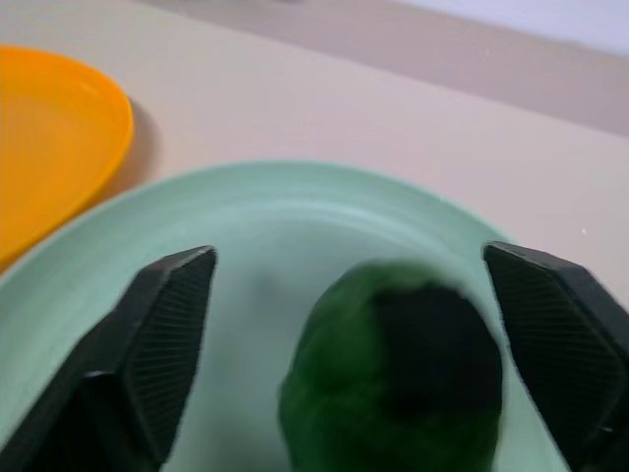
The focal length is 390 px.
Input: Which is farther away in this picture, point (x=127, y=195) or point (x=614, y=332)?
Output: My answer is point (x=127, y=195).
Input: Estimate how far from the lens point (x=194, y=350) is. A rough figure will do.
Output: I'd estimate 8 cm.
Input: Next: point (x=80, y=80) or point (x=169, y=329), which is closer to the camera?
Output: Point (x=169, y=329) is closest.
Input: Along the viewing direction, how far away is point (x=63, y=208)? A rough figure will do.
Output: Estimated at 16 cm.
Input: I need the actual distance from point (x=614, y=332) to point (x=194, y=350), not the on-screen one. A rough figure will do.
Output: Straight line: 8 cm.
